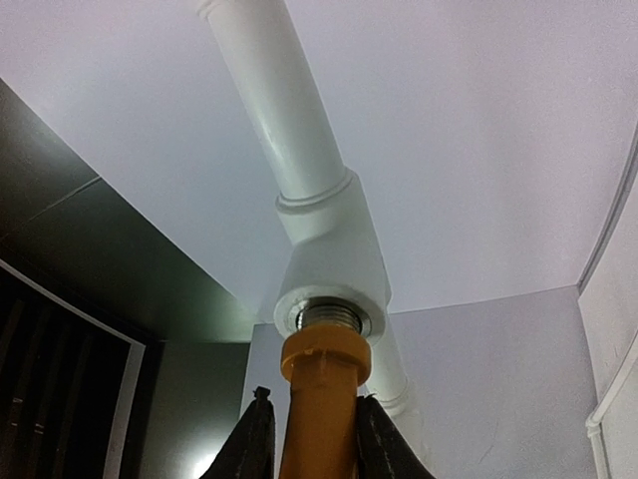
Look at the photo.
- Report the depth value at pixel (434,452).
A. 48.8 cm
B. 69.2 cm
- B.
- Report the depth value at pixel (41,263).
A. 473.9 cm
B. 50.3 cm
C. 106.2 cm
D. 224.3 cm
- C.
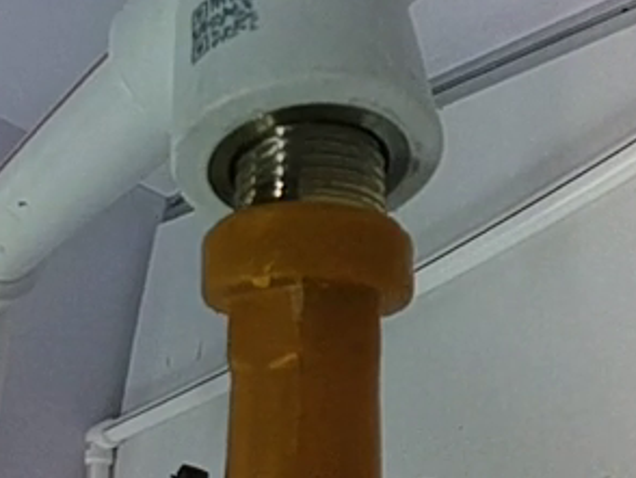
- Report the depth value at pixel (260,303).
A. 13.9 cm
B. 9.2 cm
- B.
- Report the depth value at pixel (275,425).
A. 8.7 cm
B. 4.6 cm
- A.
